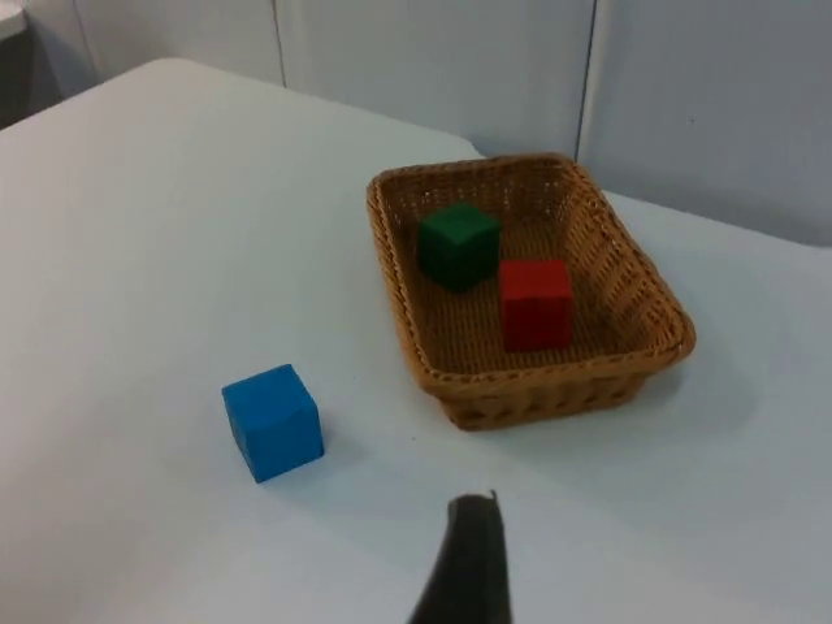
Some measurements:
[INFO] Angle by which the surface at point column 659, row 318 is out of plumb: 20 degrees
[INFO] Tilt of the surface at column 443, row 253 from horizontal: 90 degrees
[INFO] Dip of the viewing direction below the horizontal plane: 39 degrees
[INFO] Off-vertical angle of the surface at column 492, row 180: 18 degrees
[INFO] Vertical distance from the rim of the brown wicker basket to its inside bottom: 0.058 m
